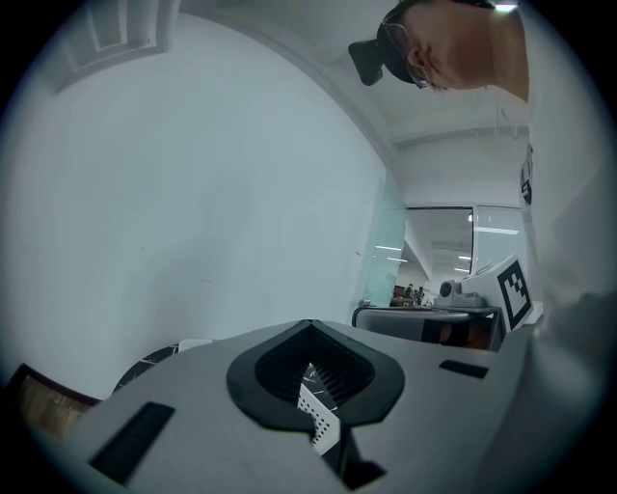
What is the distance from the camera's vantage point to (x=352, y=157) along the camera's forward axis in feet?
3.48

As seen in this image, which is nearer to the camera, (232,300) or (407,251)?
(232,300)

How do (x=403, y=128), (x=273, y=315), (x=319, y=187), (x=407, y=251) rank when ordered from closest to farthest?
(x=273, y=315), (x=319, y=187), (x=403, y=128), (x=407, y=251)

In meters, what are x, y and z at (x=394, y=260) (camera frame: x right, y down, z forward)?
(1.001, 0.147, 1.541)

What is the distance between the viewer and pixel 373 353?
0.06 meters

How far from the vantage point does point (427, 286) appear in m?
4.33

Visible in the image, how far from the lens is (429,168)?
5.078 feet

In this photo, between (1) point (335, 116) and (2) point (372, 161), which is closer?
(1) point (335, 116)

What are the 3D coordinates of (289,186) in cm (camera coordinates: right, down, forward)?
(-10.2, -33.2, 74.2)

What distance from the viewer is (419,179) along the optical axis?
1.64 meters

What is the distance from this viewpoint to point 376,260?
1.29m

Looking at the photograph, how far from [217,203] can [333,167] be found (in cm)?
77.7

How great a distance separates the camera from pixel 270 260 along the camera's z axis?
2.345 feet

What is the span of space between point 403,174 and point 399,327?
2504 millimetres

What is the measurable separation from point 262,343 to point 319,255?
0.85 m

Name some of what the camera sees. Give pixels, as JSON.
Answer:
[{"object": "basket", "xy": [316, 416]}]

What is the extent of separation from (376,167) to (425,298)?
17.407ft

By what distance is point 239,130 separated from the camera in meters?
0.54
